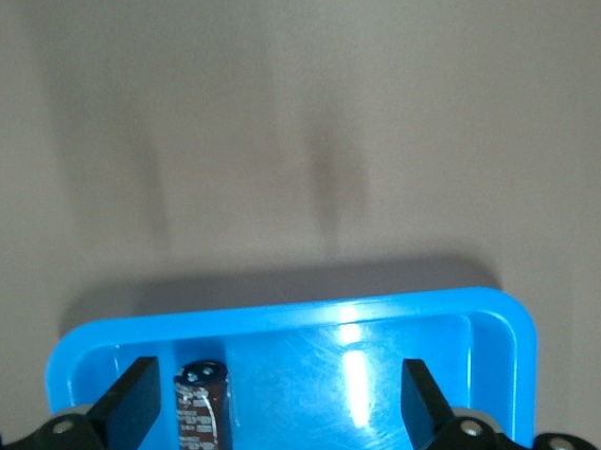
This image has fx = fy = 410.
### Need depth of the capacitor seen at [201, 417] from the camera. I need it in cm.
Estimated at 22.0 cm.

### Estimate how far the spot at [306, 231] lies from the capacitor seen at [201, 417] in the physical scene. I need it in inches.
Around 4.6 in, point to point.

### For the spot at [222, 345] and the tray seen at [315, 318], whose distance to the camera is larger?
The spot at [222, 345].

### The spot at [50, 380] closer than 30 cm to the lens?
Yes

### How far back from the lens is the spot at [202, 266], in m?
That's 0.235 m.

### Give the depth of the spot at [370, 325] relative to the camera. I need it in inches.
Its depth is about 9.7 in.

